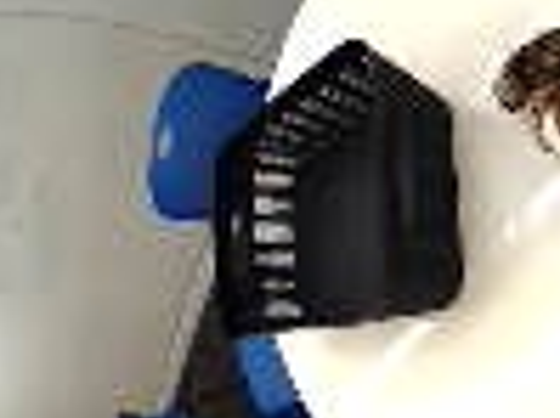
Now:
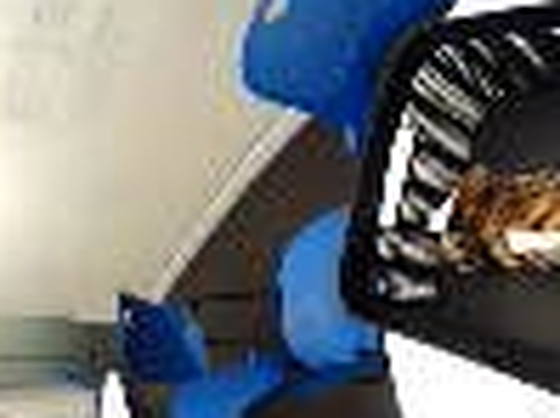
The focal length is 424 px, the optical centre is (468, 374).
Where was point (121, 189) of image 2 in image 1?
[97, 329]
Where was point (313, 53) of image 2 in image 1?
[201, 172]
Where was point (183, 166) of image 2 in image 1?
[145, 294]
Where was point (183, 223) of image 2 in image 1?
[161, 344]
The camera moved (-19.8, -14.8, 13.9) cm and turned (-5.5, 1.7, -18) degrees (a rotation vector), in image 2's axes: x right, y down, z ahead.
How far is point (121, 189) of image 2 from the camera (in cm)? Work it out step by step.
In image 1: (97, 329)
Lens distortion: too large to triangulate
Depth ≈ 190.0 cm
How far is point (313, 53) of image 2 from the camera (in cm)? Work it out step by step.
In image 1: (201, 172)
Lens distortion: too large to triangulate
Depth ≈ 72.4 cm
